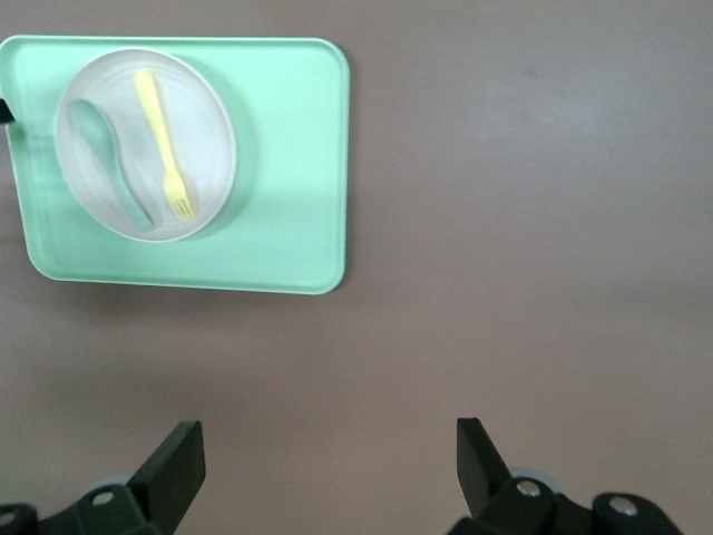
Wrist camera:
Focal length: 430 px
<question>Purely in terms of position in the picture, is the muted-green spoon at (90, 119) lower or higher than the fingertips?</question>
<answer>In the picture, the muted-green spoon at (90, 119) appears higher than the fingertips.</answer>
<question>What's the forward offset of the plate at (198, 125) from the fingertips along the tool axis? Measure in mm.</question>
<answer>In the pointing direction, the distance still to close between the jaws and the plate at (198, 125) is 317 mm.</answer>
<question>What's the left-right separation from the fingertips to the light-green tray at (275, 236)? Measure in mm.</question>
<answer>The left/right gap between the gripper fingers and the light-green tray at (275, 236) measures 79 mm left.</answer>
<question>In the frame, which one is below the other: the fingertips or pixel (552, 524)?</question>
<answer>Pixel (552, 524) appears below the fingertips in the frame.</answer>
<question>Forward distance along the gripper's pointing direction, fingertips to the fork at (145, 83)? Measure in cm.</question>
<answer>The along-axis distance from the fingertips to the fork at (145, 83) works out to 30.8 cm.</answer>
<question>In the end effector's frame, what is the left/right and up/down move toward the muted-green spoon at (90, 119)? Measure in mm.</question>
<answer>The sideways and vertical offset from the gripper's axis to the muted-green spoon at (90, 119) is 266 mm left and 182 mm up.</answer>
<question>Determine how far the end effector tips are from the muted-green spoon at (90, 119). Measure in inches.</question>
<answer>The gap from the gripper tips to the muted-green spoon at (90, 119) is around 17.5 in.</answer>
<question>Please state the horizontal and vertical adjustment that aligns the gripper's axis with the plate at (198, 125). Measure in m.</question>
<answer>To line the gripper up with the plate at (198, 125) in its own frame, it should move 0.157 m left and 0.178 m up.</answer>
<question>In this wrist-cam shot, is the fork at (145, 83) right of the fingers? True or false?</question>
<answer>false</answer>
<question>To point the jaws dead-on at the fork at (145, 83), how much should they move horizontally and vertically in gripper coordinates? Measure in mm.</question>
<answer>To center the fork at (145, 83) on the tool axis, the gripper moves 208 mm left and 219 mm up.</answer>
